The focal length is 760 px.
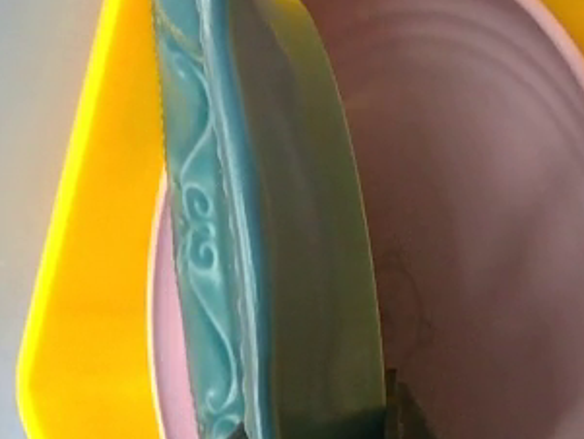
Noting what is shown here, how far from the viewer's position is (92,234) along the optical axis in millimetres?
291

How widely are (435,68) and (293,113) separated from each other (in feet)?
0.246

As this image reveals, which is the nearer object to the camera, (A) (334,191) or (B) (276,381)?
(B) (276,381)

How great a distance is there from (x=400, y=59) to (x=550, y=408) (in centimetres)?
8.7

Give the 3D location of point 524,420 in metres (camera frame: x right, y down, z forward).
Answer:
(0.051, 0.044, 0.160)

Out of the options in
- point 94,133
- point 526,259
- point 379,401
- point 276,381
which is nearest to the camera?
point 276,381

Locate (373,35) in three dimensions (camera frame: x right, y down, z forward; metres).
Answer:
(0.020, -0.043, 0.184)

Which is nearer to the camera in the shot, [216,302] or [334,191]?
[334,191]

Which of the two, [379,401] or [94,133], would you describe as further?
[94,133]

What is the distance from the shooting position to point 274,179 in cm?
10.1

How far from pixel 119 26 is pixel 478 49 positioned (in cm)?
11.8

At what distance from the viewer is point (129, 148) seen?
272mm

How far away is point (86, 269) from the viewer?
301 mm

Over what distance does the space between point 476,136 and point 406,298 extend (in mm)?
43

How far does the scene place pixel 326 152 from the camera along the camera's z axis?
0.383 feet

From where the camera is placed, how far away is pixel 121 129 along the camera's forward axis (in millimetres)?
264

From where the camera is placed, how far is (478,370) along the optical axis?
170 millimetres

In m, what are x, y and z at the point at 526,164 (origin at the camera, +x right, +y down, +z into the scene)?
(0.050, -0.012, 0.161)

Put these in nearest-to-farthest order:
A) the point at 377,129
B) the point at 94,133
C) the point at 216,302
the point at 216,302
the point at 377,129
the point at 94,133

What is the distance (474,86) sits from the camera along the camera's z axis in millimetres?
168

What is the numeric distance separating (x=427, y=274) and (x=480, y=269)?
0.049 ft

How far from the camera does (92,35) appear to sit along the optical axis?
27.5cm
